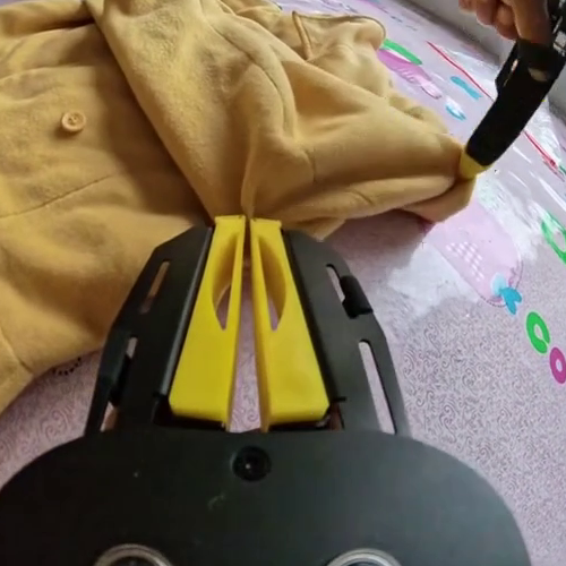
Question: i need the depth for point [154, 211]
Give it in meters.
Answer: 0.202 meters or so.

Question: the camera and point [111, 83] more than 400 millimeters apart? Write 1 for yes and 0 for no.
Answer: 0

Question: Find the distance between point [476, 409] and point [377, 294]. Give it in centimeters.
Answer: Around 13.4 centimeters.

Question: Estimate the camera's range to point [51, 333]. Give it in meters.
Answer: Looks like 0.145 meters.

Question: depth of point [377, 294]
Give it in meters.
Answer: Estimated at 0.257 meters.

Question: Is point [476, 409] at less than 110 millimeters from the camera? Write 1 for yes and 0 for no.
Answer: 0

